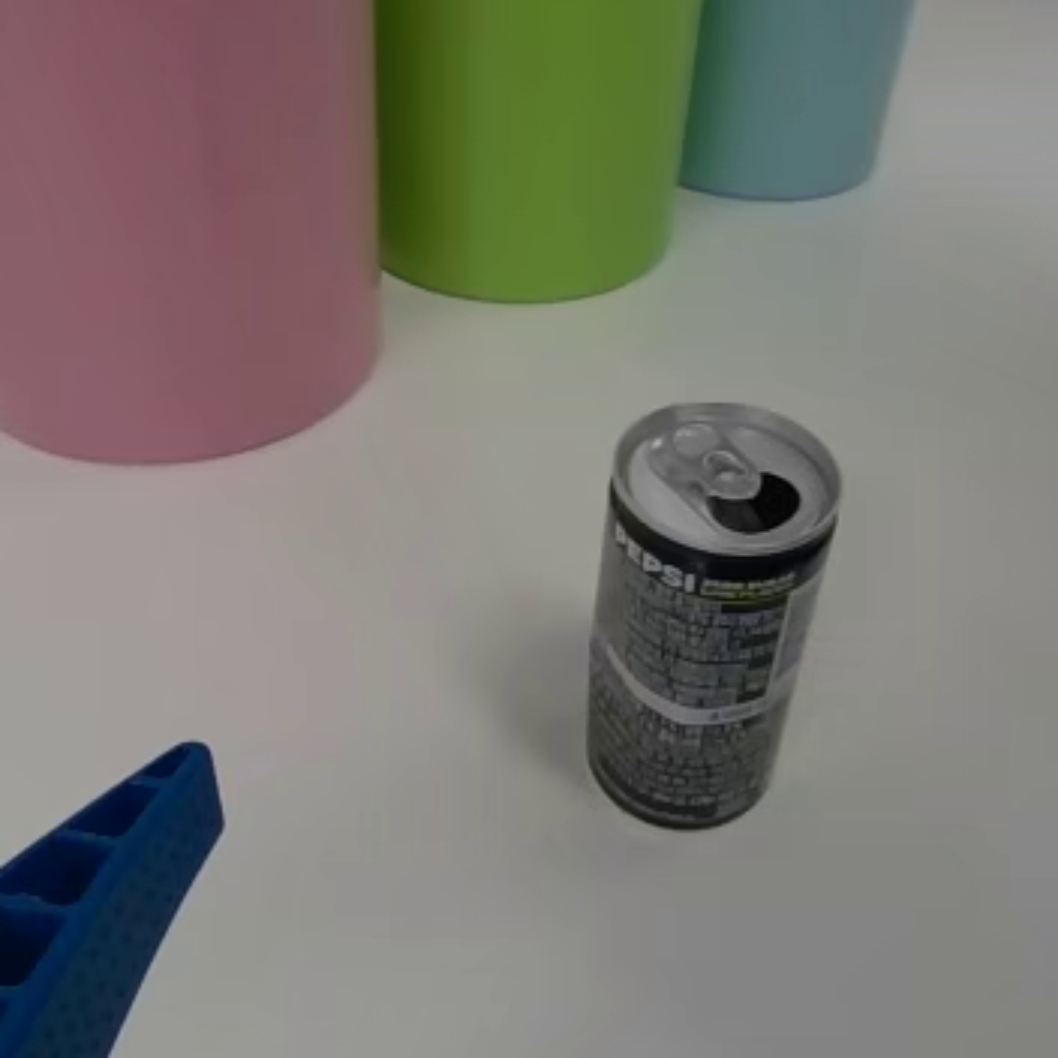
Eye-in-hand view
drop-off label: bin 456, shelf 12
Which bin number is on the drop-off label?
The drop-off label says bin 456.
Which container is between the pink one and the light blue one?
The green container
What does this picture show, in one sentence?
A wrist camera view of a small opened drink can on a light surface, with three colored containers behind it and part of a blue gripper finger in view.
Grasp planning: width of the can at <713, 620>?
about 5.1 cm
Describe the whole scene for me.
An opened black Pepsi can stands on a pale, smooth surface. Behind it are the lower parts of three smooth rounded containers in pink, green and light blue. A blue ribbed gripper finger comes in from the lower left.
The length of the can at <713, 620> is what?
about 11.0 cm
